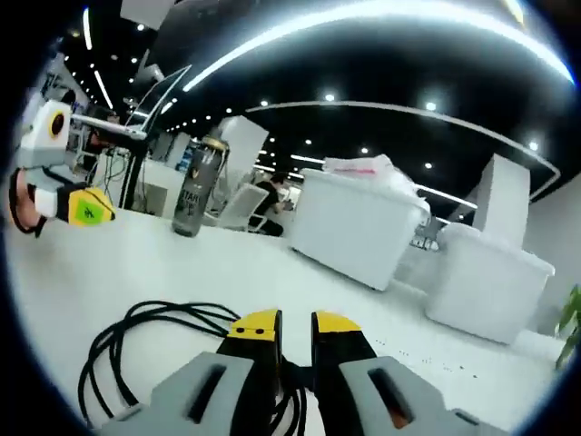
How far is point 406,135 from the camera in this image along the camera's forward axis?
3.01m

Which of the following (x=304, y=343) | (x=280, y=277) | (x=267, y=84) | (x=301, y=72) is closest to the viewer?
(x=304, y=343)

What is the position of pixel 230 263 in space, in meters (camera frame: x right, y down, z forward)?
(-0.137, 0.088, 0.348)

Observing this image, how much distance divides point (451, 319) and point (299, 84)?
3678mm

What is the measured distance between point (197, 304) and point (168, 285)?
0.196ft

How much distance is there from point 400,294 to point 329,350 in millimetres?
616

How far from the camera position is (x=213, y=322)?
162 millimetres

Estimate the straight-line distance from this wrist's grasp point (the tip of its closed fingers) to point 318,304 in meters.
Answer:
0.21

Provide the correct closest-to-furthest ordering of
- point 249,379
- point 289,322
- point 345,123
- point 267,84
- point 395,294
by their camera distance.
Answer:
point 249,379 < point 289,322 < point 395,294 < point 267,84 < point 345,123

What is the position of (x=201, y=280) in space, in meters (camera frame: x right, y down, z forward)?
(-0.146, 0.090, 0.244)

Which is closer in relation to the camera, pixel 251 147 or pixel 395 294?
pixel 395 294

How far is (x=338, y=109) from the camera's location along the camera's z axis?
327.1cm

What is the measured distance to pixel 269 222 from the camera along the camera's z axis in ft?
8.99

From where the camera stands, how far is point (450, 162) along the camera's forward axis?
2.90 meters

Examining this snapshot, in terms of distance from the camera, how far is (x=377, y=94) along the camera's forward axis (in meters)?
2.36

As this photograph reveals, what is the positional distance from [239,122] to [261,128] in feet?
2.39

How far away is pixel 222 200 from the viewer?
3.83 meters

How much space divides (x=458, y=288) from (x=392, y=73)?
272.4 cm

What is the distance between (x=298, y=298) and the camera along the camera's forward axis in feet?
1.03

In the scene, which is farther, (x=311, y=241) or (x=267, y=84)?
(x=267, y=84)

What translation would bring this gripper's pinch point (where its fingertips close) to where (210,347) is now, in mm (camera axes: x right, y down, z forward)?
(-95, 63, 5)

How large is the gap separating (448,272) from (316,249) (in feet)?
1.31

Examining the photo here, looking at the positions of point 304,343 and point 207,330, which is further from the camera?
point 304,343

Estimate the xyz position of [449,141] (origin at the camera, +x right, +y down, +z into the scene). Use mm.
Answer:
(2629, -1368, 2422)

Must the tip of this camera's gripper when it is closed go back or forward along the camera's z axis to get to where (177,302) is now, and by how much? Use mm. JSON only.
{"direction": "forward", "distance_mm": 44}

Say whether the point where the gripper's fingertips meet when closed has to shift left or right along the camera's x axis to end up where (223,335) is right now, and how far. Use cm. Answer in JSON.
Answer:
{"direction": "left", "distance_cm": 8.6}

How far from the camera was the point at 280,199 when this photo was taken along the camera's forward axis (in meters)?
2.96
